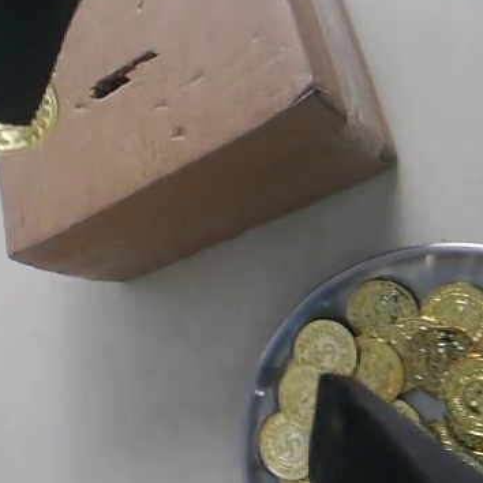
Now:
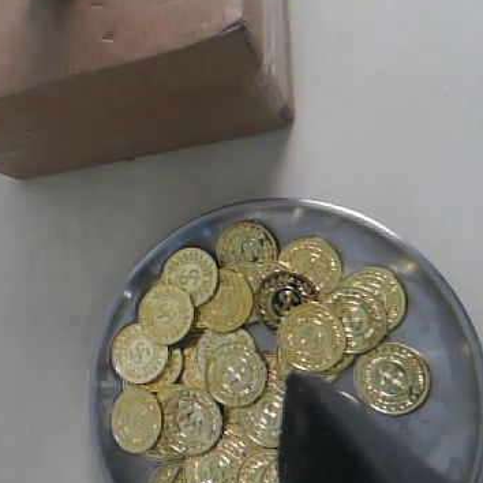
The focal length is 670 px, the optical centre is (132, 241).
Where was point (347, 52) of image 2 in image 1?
[436, 74]
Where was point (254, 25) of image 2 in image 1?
[328, 84]
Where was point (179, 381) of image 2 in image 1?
hidden
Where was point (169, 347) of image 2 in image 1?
hidden
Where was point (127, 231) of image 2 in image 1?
[245, 313]
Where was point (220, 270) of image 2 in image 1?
[357, 339]
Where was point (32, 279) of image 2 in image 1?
[160, 381]
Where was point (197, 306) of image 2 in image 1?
hidden
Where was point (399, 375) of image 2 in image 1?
out of view
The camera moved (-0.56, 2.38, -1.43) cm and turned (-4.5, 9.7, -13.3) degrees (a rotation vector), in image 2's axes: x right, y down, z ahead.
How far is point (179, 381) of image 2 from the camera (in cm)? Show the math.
Same point in image 1: hidden, so can't triangulate
Depth by eye: about 37.4 cm
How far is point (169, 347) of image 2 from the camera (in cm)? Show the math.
Same point in image 1: hidden, so can't triangulate
Depth by eye: about 37.8 cm
